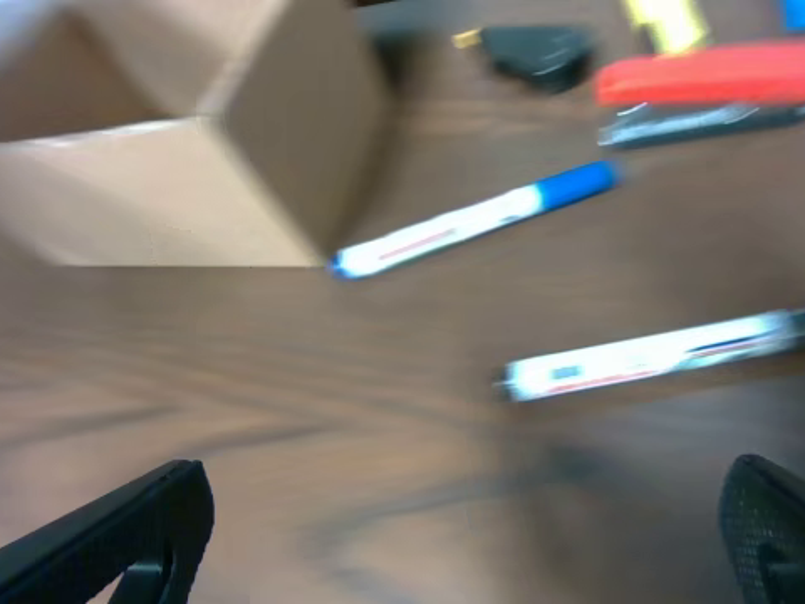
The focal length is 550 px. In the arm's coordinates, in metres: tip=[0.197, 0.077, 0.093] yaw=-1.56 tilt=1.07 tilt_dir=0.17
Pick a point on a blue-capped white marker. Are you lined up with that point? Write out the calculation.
Blue-capped white marker: at (562, 190)
Going straight down, the gripper lands at: (551, 586)
Gap right in the image ≈ 0.022 m
Gap up in the image ≈ 0.164 m
Image right, in the arm's axes = (cos(yaw), sin(yaw)) = (cos(-1.56), sin(-1.56)) = (0.011, -1.000)
Image up, in the arm's axes = (-sin(yaw), cos(yaw)) = (1.000, 0.011)
Move = gap right * image right + gap up * image up = 0.022 * (0.011, -1.000) + 0.164 * (1.000, 0.011) = (0.164, -0.020) m
Goal = tip + move = (0.197, 0.077) + (0.164, -0.020) = (0.361, 0.057) m
Length of the move = sqrt(0.164^2 + (-0.020)^2) = 0.165 m
Lined up (within 0.02 m)? 0.165 >= 0.02, so no
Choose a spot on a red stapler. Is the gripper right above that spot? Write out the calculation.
Red stapler: at (730, 89)
Going straight down, the gripper lands at: (551, 586)
Gap right in the image ≈ 0.102 m
Gap up in the image ≈ 0.191 m
Image right, in the arm's axes = (cos(yaw), sin(yaw)) = (cos(-1.56), sin(-1.56)) = (0.011, -1.000)
Image up, in the arm's axes = (-sin(yaw), cos(yaw)) = (1.000, 0.011)
Move = gap right * image right + gap up * image up = 0.102 * (0.011, -1.000) + 0.191 * (1.000, 0.011) = (0.192, -0.100) m
Goal = tip + move = (0.197, 0.077) + (0.192, -0.100) = (0.389, -0.023) m
Length of the move = sqrt(0.192^2 + (-0.100)^2) = 0.216 m
Lined up (within 0.02 m)? 0.216 >= 0.02, so no
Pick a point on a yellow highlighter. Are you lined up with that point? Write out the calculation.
Yellow highlighter: at (671, 39)
Going straight down, the gripper lands at: (551, 586)
Gap right in the image ≈ 0.091 m
Gap up in the image ≈ 0.257 m
Image right, in the arm's axes = (cos(yaw), sin(yaw)) = (cos(-1.56), sin(-1.56)) = (0.011, -1.000)
Image up, in the arm's axes = (-sin(yaw), cos(yaw)) = (1.000, 0.011)
Move = gap right * image right + gap up * image up = 0.091 * (0.011, -1.000) + 0.257 * (1.000, 0.011) = (0.258, -0.088) m
Goal = tip + move = (0.197, 0.077) + (0.258, -0.088) = (0.455, -0.011) m
Length of the move = sqrt(0.258^2 + (-0.088)^2) = 0.273 m
Lined up (within 0.02 m)? 0.273 >= 0.02, so no
